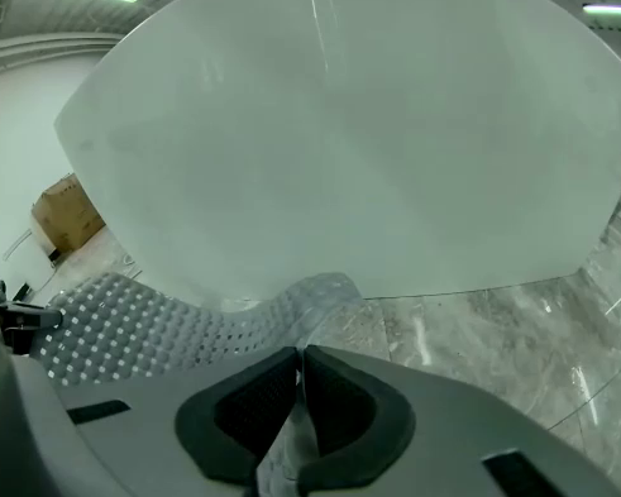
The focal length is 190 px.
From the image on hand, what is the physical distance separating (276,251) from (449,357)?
1.237 feet

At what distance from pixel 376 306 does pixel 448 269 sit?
0.165 meters

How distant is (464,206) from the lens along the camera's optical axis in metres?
0.244

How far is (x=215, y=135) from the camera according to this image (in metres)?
0.209

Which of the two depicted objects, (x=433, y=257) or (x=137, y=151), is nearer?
(x=137, y=151)

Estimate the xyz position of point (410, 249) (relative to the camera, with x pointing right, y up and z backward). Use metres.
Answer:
(0.172, -0.002, -0.310)

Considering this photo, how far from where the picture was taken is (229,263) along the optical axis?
0.373 meters

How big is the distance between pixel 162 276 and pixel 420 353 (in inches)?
24.96

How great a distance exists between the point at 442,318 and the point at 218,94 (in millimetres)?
527

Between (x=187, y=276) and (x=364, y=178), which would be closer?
(x=364, y=178)

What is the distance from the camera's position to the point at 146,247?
36.6cm

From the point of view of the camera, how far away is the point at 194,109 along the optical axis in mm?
185

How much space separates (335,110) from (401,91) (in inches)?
3.02

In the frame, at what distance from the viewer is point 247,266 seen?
37.3cm

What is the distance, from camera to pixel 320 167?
0.233 m

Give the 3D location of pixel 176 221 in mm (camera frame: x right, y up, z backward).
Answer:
(-250, 51, -309)

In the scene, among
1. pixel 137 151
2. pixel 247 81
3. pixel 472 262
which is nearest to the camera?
pixel 247 81

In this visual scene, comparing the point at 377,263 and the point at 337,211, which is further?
the point at 377,263

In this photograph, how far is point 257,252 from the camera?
0.344m

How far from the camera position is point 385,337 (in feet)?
1.107

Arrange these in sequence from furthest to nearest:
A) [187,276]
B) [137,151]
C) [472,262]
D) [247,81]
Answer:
1. [187,276]
2. [472,262]
3. [137,151]
4. [247,81]

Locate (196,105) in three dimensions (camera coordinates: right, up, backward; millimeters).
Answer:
(-139, 179, -182)

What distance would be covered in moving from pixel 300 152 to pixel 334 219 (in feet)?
0.358
